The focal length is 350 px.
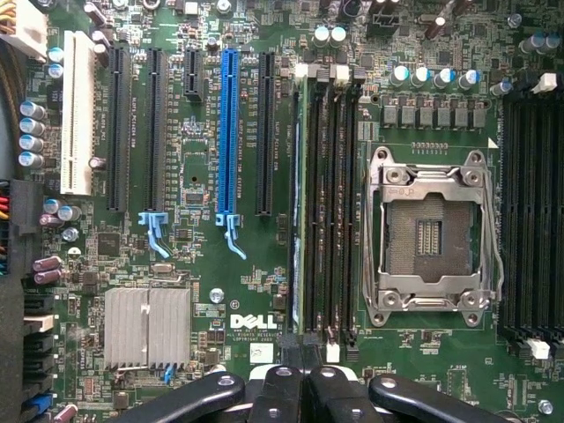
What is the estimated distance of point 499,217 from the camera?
204mm

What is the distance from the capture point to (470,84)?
195 mm

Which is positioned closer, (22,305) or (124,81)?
(22,305)

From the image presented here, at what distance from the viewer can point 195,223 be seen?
7.73 inches

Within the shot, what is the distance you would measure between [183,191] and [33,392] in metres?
0.13

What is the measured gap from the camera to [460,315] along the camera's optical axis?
20.2 cm

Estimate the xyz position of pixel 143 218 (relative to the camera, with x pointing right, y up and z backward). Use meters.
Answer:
(-0.072, -0.001, -0.181)

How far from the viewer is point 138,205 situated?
0.20 meters

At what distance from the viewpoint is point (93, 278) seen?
0.630 feet

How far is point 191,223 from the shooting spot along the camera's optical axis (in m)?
0.20

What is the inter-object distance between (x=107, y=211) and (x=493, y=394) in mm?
249

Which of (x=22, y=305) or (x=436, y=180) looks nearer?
(x=22, y=305)

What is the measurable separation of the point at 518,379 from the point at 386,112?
0.578 feet

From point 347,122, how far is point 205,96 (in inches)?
3.23

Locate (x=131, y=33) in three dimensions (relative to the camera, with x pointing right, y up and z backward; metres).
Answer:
(-0.085, 0.103, -0.195)

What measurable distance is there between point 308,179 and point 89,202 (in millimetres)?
124

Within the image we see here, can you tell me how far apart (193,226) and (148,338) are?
0.215ft

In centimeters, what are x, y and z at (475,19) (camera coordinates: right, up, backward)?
(11.5, 11.6, -20.3)

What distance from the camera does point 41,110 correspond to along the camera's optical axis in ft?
0.62

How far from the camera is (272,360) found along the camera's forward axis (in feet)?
0.65
